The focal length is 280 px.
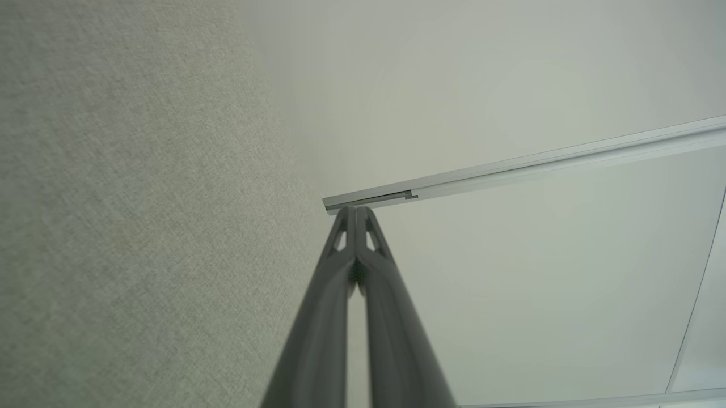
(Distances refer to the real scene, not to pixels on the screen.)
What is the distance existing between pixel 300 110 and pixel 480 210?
533 mm

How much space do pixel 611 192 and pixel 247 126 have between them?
83.9cm

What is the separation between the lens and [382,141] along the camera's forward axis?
0.69m

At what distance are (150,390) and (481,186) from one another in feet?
2.38

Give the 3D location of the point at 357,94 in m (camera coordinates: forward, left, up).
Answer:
(0.644, 0.010, 0.237)

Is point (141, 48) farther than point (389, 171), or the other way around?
point (389, 171)

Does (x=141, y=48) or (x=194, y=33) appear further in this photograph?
(x=194, y=33)

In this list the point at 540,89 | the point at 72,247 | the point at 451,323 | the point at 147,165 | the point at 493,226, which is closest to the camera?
the point at 72,247

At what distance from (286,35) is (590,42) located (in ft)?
2.09

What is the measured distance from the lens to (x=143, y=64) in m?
0.17

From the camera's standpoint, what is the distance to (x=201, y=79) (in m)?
0.22

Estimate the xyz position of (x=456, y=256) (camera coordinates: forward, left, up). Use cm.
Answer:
(81.4, -27.8, -17.6)

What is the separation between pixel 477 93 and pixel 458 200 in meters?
0.27

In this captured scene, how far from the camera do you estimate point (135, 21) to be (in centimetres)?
17.4

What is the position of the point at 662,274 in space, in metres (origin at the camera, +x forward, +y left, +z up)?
(0.708, -0.812, -0.211)

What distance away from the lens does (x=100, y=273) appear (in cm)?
13.0

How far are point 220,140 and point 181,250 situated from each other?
0.10 meters

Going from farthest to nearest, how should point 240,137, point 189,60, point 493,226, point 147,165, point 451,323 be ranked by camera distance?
1. point 451,323
2. point 493,226
3. point 240,137
4. point 189,60
5. point 147,165

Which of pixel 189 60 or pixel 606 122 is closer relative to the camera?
pixel 189 60

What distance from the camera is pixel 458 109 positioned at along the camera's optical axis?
2.084 feet

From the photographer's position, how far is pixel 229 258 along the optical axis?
0.21 meters

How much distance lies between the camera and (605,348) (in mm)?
845

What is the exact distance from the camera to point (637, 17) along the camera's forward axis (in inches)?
20.20
